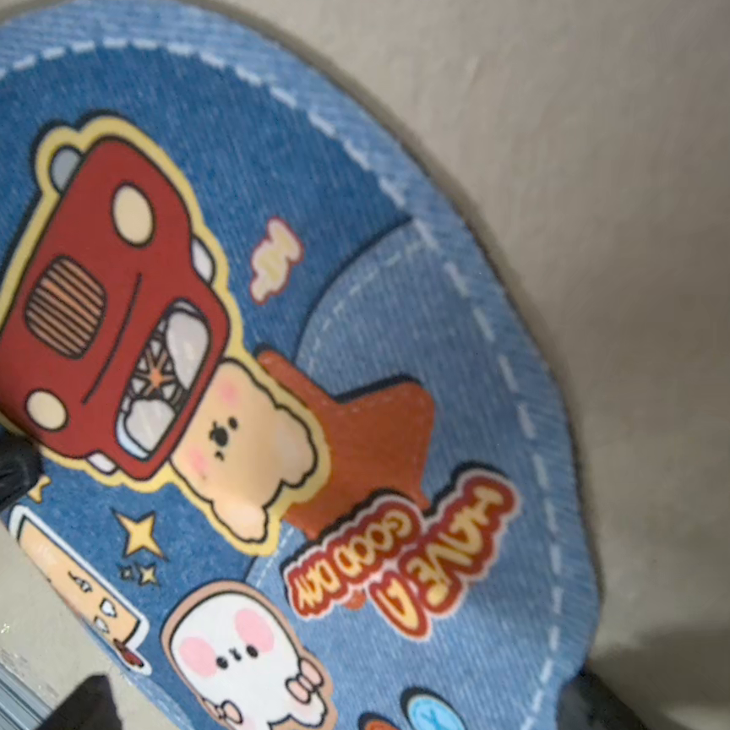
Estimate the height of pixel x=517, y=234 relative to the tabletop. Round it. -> 0 cm
